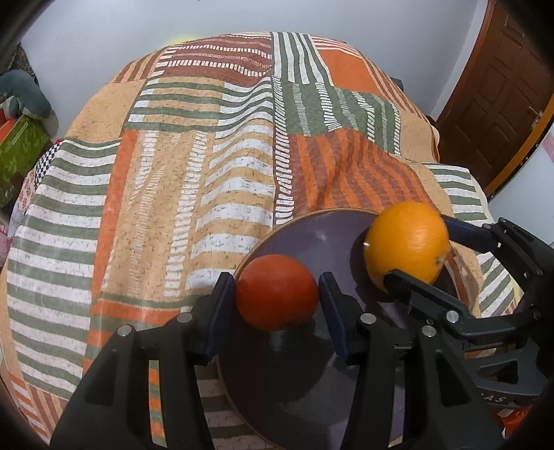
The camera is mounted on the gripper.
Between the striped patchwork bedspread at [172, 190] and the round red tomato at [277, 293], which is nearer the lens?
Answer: For the round red tomato at [277, 293] versus the striped patchwork bedspread at [172, 190], closer to the camera is the round red tomato.
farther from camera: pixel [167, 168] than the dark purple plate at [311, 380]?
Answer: yes
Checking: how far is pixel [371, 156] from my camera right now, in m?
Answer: The depth of pixel [371, 156] is 0.240 m.
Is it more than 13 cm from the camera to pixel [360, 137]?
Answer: yes
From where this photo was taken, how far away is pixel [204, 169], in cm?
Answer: The estimated depth of pixel [204, 169] from the camera is 19.8 cm.
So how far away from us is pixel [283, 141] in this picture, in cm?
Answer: Seen from the camera, pixel [283, 141] lies at a depth of 21.6 cm.
